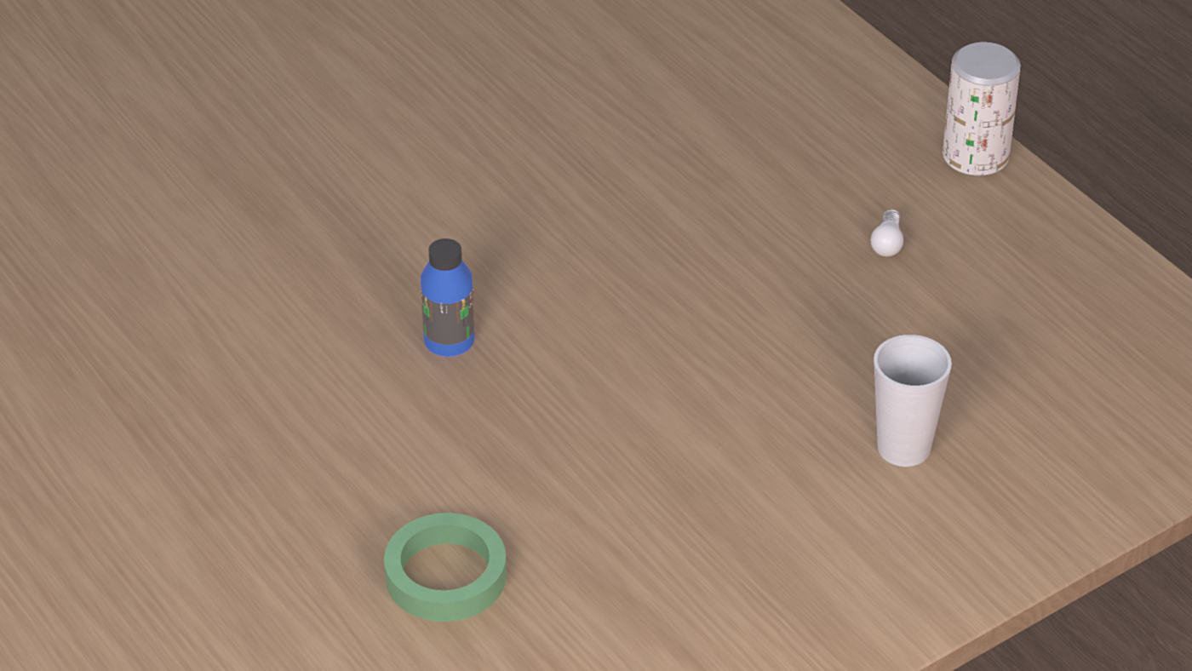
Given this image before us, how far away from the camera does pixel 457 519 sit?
2.575 meters

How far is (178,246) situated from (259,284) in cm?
9.9

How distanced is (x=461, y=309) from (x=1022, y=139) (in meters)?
1.634

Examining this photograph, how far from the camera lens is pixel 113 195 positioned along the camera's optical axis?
292.7cm

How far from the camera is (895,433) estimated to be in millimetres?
2625

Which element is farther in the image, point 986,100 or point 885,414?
point 986,100

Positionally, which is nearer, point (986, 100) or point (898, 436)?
point (898, 436)

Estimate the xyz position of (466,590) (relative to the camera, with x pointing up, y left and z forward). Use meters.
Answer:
(-0.215, 0.110, 2.516)

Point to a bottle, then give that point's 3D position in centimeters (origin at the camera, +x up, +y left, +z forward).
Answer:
[447, 301], at (3.1, 13.5, 271.1)

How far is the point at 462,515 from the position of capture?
257.9 cm

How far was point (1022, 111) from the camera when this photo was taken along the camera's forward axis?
421.4 centimetres

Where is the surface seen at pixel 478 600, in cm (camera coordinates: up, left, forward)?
(-22.4, 10.0, 251.7)

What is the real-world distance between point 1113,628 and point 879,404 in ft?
3.289

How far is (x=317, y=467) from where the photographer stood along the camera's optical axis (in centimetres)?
265.4

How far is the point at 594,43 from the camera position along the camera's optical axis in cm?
310.3

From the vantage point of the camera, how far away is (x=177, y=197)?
9.595ft

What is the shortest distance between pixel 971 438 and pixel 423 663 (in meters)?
0.550

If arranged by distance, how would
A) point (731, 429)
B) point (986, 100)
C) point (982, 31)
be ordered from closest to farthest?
point (731, 429) → point (986, 100) → point (982, 31)
